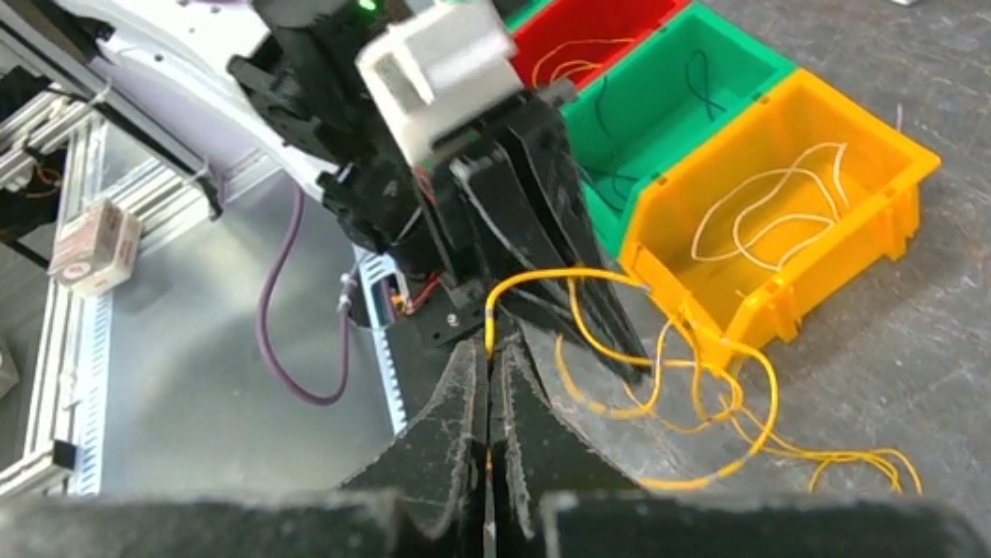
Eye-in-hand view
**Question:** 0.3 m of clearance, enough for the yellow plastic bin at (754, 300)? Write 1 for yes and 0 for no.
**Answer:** 1

